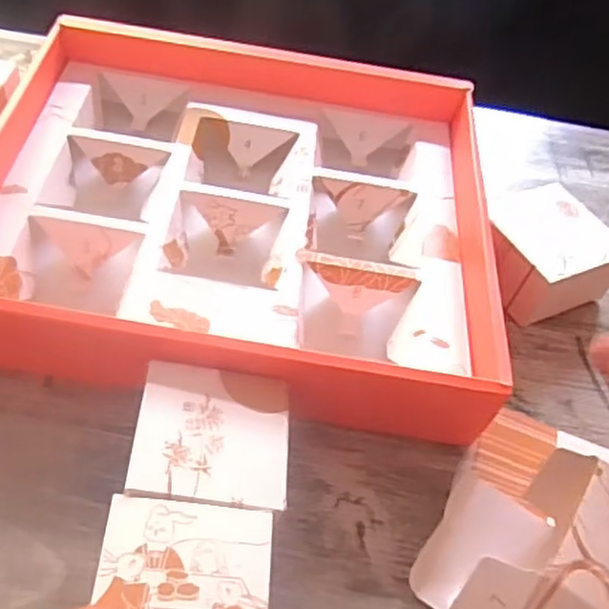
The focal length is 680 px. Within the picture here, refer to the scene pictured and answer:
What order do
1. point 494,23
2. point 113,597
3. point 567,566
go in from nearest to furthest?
point 113,597 → point 567,566 → point 494,23

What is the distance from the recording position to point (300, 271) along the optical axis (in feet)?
1.599

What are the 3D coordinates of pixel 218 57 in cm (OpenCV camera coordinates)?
(-8.0, -22.1, 61.7)

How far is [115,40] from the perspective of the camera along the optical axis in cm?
60.5

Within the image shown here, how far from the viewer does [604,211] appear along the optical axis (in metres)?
0.662

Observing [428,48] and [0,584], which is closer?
[0,584]

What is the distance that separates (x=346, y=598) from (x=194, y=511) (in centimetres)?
10.8

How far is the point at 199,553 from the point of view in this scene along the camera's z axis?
0.331 metres

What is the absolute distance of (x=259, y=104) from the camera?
630 mm

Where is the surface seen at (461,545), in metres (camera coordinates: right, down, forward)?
(0.088, 0.138, 0.392)

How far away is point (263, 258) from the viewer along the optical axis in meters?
0.532

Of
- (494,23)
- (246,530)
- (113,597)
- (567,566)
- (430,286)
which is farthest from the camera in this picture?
(494,23)

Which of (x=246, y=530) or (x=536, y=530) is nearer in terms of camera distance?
(x=246, y=530)

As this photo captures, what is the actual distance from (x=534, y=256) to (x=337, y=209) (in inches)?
6.10

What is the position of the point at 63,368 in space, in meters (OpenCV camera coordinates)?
(-0.153, 0.041, 0.413)

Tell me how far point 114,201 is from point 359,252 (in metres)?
0.204

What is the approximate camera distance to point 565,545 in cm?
39.1

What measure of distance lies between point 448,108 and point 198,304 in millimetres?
321

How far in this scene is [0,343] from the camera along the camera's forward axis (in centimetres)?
40.6

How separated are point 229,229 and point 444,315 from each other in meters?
0.176

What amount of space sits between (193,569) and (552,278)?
1.091ft

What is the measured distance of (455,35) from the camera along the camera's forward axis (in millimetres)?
1085

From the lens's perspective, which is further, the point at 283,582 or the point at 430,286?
the point at 430,286
